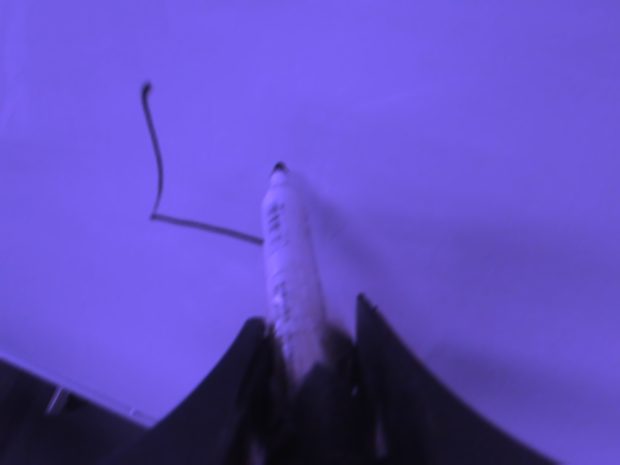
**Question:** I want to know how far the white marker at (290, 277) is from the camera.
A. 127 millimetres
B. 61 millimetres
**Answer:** A. 127 millimetres

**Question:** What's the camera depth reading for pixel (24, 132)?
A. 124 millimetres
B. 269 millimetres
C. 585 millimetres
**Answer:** B. 269 millimetres

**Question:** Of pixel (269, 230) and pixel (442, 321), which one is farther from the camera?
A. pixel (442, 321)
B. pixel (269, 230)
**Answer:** A. pixel (442, 321)

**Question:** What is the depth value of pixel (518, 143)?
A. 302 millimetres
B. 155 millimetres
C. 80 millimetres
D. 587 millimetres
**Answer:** B. 155 millimetres

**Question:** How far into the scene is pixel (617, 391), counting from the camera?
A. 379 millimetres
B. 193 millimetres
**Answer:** B. 193 millimetres

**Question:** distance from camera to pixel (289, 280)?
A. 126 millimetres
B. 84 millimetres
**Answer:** A. 126 millimetres

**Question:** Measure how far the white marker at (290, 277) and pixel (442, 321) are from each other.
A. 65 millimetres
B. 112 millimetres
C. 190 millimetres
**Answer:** B. 112 millimetres

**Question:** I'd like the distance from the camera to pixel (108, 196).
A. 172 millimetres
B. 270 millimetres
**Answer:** B. 270 millimetres

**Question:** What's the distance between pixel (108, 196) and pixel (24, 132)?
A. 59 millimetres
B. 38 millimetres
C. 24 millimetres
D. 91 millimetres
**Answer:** A. 59 millimetres

